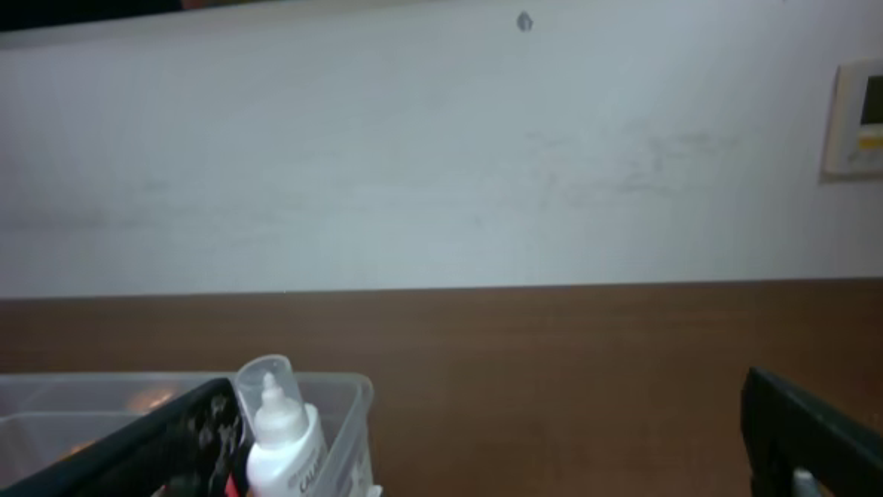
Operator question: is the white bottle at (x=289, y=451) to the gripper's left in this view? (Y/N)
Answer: Y.
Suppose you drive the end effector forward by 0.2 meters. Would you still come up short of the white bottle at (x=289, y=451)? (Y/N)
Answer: N.
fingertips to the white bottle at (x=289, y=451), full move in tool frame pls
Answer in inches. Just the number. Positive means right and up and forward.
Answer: -4.1, -6.1, 4.7
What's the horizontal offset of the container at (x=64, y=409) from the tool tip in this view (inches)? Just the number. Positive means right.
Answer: -12.4
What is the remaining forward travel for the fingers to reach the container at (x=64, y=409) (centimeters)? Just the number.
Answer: 20.3
